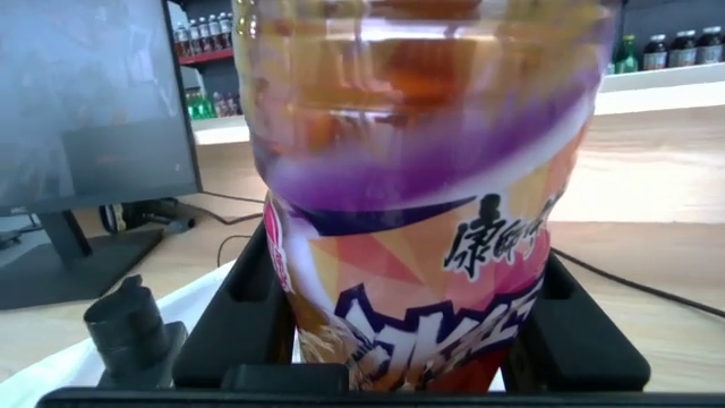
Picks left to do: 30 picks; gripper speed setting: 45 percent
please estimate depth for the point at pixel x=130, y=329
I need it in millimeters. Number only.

188

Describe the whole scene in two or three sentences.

A clear plastic bottle of amber drink with a colourful label fills the middle of the view, between the black jaws of a gripper. Behind it is a light wood surface with a monitor on a black stand at the left and some black cables. Rows of bottles stand on shelves in the background.

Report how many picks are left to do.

30 picks

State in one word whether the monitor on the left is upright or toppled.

Upright

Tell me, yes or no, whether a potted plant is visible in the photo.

No, none is visible.

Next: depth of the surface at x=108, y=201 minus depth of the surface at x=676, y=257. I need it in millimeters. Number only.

113

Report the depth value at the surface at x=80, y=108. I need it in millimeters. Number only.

488

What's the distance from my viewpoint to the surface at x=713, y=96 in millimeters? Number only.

327

